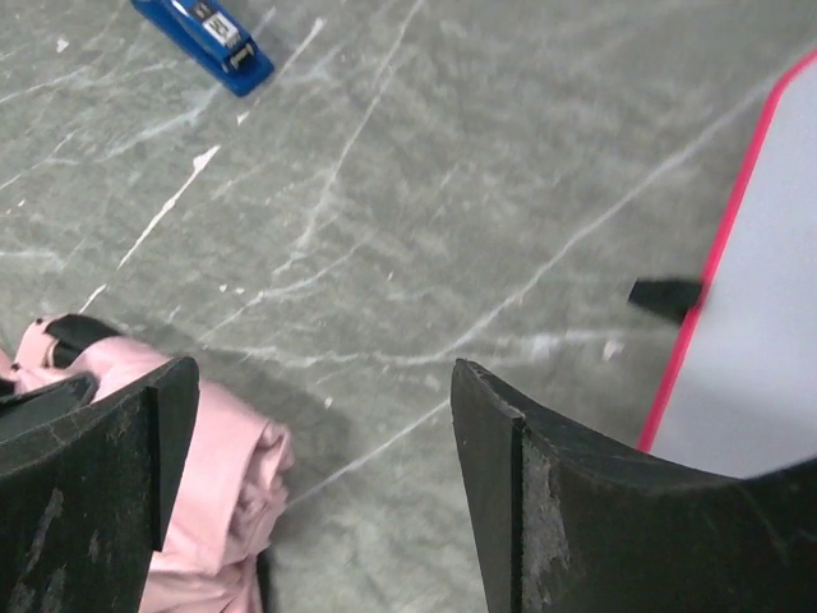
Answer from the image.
Sideways distance, fingertips to the umbrella at pixel (202, 511)? In inches, please. Format: JSON Use signs: + is right.
Answer:
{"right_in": -2.1}
